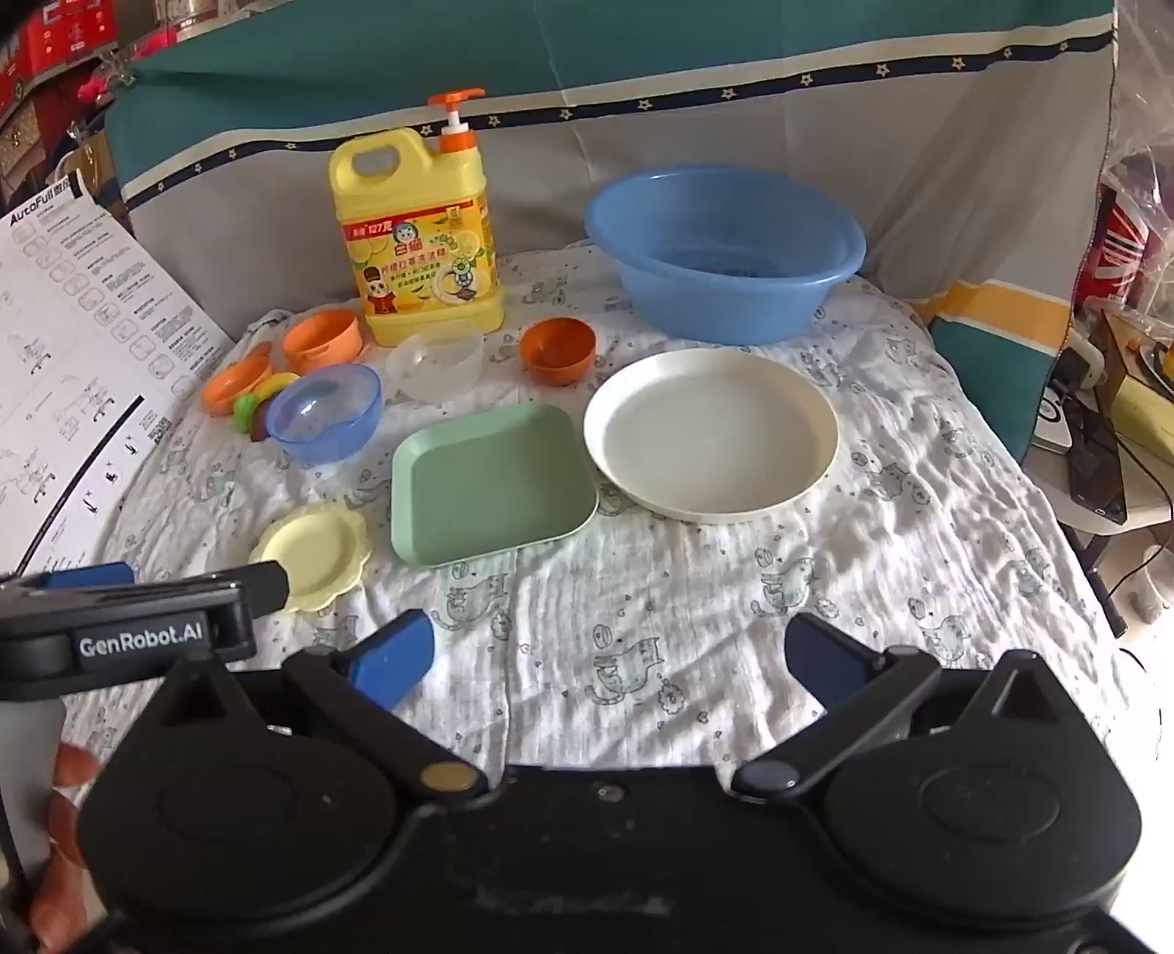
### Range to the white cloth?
~0.30 metres

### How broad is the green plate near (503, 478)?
~0.15 metres

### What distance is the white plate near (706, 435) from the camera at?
~0.41 metres

